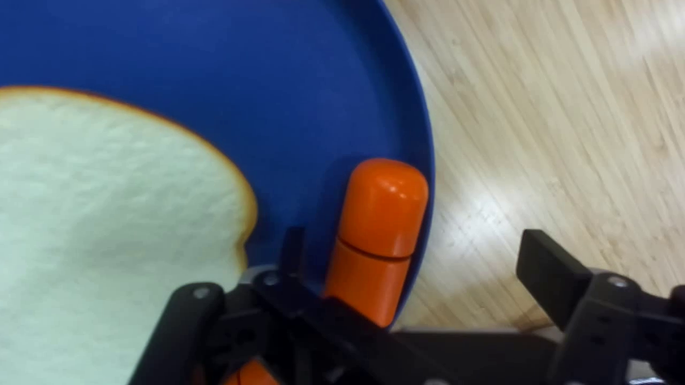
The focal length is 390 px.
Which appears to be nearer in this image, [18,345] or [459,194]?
[18,345]

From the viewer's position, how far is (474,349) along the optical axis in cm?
9.0

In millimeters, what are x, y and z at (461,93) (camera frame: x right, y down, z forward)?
(53, -45, 174)

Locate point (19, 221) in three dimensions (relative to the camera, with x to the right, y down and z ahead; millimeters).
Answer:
(-108, 9, 131)

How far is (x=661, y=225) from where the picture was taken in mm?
226

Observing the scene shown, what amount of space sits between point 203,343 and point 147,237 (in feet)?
0.220

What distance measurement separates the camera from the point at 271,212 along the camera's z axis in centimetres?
17.0

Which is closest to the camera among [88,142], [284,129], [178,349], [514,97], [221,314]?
[178,349]

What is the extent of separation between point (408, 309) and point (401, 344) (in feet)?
0.423

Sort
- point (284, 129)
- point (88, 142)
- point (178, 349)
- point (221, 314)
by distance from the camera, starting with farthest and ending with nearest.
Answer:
point (284, 129), point (88, 142), point (221, 314), point (178, 349)

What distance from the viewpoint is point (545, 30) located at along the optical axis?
17.4cm

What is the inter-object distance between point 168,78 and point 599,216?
0.727 ft

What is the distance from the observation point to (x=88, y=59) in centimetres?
13.9

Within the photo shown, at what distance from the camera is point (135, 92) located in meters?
0.145

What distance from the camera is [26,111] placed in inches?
4.85

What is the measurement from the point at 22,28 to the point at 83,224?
0.069 metres

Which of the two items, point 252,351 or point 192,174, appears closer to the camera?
point 252,351

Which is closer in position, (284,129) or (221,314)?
(221,314)

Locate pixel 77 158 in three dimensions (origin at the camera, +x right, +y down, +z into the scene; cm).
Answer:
(-8.8, -1.2, 13.0)

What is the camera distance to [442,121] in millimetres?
176

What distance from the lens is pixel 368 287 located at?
160 mm

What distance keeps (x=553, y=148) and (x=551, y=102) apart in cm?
2.3

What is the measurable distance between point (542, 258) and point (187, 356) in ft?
0.399
